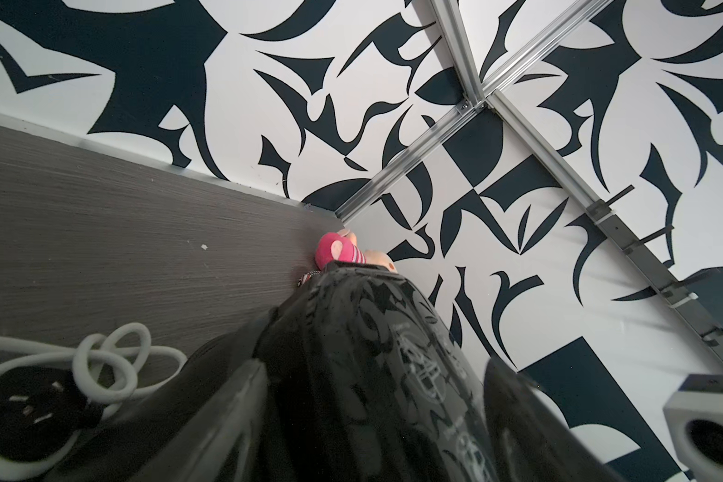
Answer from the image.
> Do you know how far the fingertips are from the black plug seen at (30, 408)? I need it in centimeters. Roughly is fine.
22
